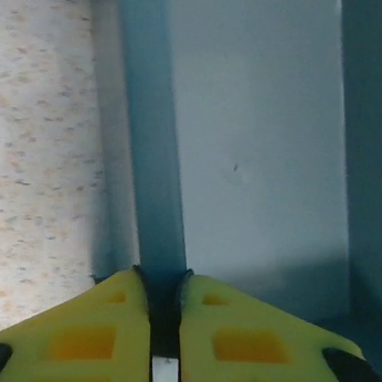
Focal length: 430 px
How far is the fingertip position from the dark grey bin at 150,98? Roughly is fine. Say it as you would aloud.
four centimetres
